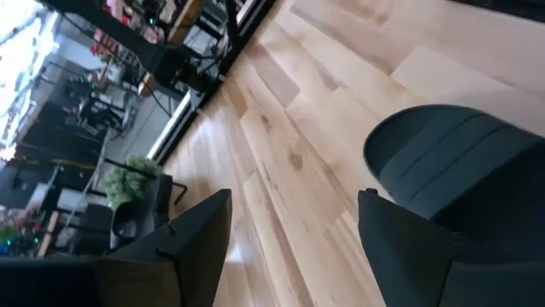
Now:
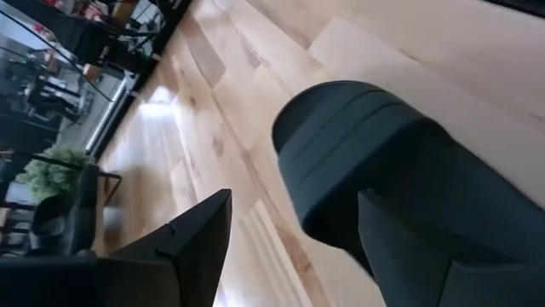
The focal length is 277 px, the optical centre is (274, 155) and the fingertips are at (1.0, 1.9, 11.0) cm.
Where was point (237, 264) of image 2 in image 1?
[324, 270]
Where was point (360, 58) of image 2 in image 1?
[451, 84]
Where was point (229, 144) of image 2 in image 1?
[308, 159]
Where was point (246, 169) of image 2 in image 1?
[329, 183]
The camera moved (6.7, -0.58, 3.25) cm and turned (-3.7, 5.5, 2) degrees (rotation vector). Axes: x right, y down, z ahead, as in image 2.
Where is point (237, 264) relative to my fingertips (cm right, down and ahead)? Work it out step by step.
Match in image 1: (324, 270)
Lens distortion: small
Corrected for the turn = (324, 270) rotated by (3.7, -5.5, -2) degrees = (300, 247)
Disparity in x = 300 − 237 = 63 px
Pixels from centre = 300 − 274 = 26 px
Depth = (focal length × move right − pixels from centre × move ahead) / disparity = (277 × 6.7 − 26 × 3.25) / 63 = (1855.9 − 84.5) / 63 = 1771.4 / 63 = 28.1 cm
Right of the camera = (x − centre x) × depth / focal length = (237 − 274) × 28.1 / 277 = -3.8 cm
Down from the camera = (y − centre y) × depth / focal length = (264 − 155) × 28.1 / 277 = 11.1 cm
Offset = (right, down, depth) − fingertips = (-3.8, 11.1, 28.1) − (1.0, 1.9, 11.0) = (-4.8, 9.2, 17.1) cm
Between the fingers? no
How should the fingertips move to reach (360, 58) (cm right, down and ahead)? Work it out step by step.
Match in image 1: (451, 84)
Lens distortion: small
Corrected for the turn = (451, 84) rotated by (3.7, -5.5, -2) degrees = (416, 63)
Disparity in x = 416 − 360 = 56 px
Pixels from centre = 416 − 274 = 142 px
Depth = (focal length × move right − pixels from centre × move ahead) / disparity = (277 × 6.7 − 142 × 3.25) / 56 = (1855.9 − 461.5) / 56 = 1394.4 / 56 = 24.9 cm
Right of the camera ≈ 7.9 cm
Down from the camera ≈ -8.9 cm
Offset = (right, down, depth) − fingertips = (7.9, -8.9, 24.9) − (1.0, 1.9, 11.0) = (6.9, -10.8, 13.9) cm
Between the fingers? no
